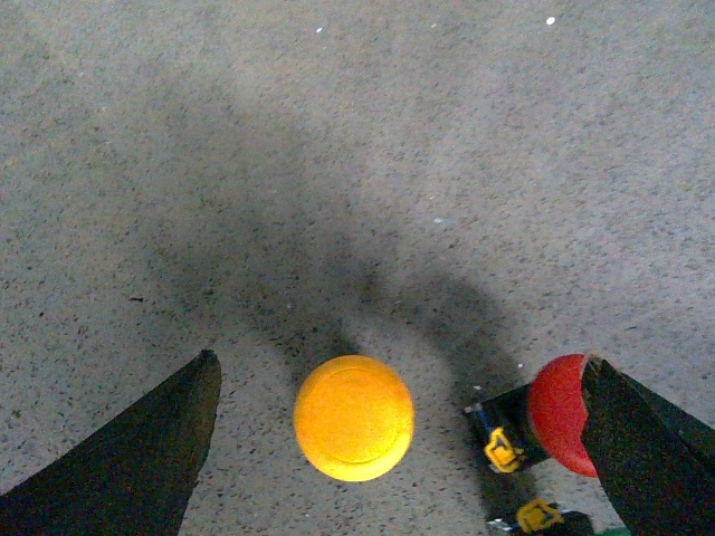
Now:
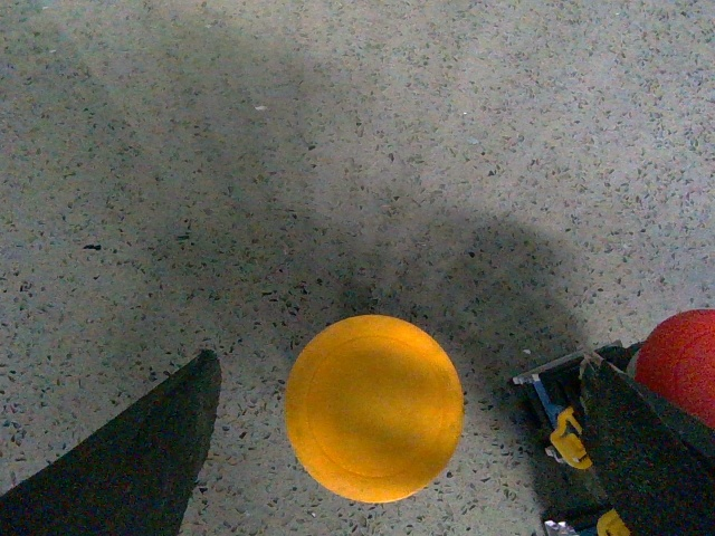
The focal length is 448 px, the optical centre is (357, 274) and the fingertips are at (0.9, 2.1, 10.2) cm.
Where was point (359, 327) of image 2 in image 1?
[345, 363]
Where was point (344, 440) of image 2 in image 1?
[334, 438]
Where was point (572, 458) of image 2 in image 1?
[500, 465]
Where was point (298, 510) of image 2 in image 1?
[295, 512]
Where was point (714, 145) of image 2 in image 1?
[624, 226]
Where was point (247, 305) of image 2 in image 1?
[258, 348]
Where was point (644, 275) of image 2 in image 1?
[569, 328]
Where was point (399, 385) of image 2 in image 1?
[370, 404]
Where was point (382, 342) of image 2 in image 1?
[361, 372]
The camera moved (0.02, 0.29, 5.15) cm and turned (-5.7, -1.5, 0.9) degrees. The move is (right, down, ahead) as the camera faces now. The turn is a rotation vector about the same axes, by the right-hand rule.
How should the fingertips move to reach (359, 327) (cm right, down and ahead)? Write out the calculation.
In image 1: (345, 363)
Lens distortion: small
Without the rotation = (345, 363) rotated by (5.7, 1.5, -0.9) degrees = (358, 317)
Shift in y = 317 - 327 = -10 px
Pixels from centre = 317 - 274 = 43 px
Depth = (focal length * move down - pixels from centre * move ahead) / shift = (448 * 0.29 - 43 * 5.15) / (-10) = (129.92 - 221.45) / (-10) = -91.53 / (-10) = 9.2 cm
Right of the camera = (x - centre x) * depth / focal length = (359 - 357) * 9.2 / 448 = 0.0 cm
Down from the camera = (y - centre y) * depth / focal length = (327 - 274) * 9.2 / 448 = 1.1 cm
Offset = (right, down, depth) - fingertips = (0.0, 1.1, 9.2) - (0.9, 2.1, 10.2) = (-0.9, -1.0, -1.0) cm
Is that point where the fingertips would close? maybe
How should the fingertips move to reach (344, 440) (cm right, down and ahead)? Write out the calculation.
In image 1: (334, 438)
Lens distortion: small
Without the rotation = (334, 438) rotated by (5.7, 1.5, -0.9) degrees = (348, 389)
Shift in y = 389 - 440 = -51 px
Pixels from centre = 389 - 274 = 115 px
Depth = (focal length * move down - pixels from centre * move ahead) / shift = (448 * 0.29 - 115 * 5.15) / (-51) = (129.92 - 592.25) / (-51) = -462.33 / (-51) = 9.1 cm
Right of the camera = (x - centre x) * depth / focal length = (344 - 357) * 9.1 / 448 = -0.3 cm
Down from the camera = (y - centre y) * depth / focal length = (440 - 274) * 9.1 / 448 = 3.4 cm
Offset = (right, down, depth) - fingertips = (-0.3, 3.4, 9.1) - (0.9, 2.1, 10.2) = (-1.2, 1.3, -1.1) cm
Is that point where the fingertips would close? yes
